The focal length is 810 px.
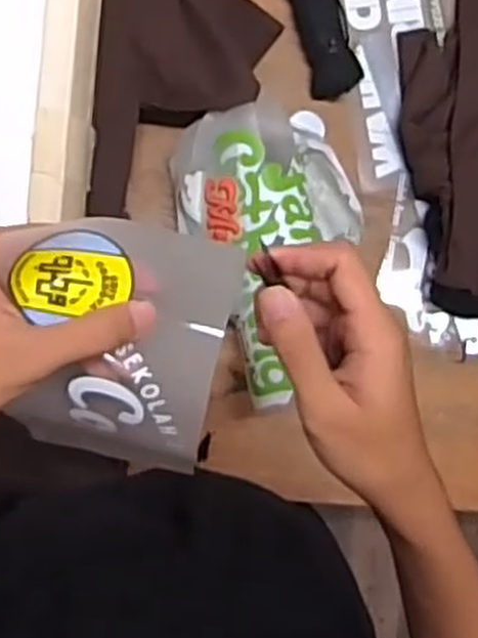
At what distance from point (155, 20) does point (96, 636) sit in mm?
540

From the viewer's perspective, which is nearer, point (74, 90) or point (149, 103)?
point (74, 90)

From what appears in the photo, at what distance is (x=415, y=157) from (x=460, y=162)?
4.4 centimetres

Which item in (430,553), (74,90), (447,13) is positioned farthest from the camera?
(447,13)

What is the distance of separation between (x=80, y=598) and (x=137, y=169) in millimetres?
417

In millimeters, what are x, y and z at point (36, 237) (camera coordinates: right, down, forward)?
(-85, -35, 344)

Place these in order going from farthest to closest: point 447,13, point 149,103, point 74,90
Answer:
point 447,13 → point 149,103 → point 74,90

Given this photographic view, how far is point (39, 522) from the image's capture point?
0.599 m

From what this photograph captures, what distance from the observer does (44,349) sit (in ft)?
1.126

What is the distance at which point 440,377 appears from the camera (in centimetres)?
81.2

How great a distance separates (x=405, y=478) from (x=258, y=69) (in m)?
0.530

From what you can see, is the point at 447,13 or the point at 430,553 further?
the point at 447,13

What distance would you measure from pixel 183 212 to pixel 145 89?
114 millimetres

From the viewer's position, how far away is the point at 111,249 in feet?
1.179

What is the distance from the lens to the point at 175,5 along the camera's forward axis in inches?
30.54

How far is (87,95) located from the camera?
637 mm

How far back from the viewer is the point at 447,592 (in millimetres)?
404

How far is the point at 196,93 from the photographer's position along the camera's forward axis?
2.458 ft

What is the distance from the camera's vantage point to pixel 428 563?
40.2 cm

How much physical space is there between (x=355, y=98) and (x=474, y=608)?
546 millimetres

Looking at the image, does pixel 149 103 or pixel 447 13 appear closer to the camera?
pixel 149 103

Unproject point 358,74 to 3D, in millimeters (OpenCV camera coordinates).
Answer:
(118, -241, 798)

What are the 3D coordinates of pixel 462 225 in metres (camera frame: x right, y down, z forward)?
(0.211, -0.088, 0.766)
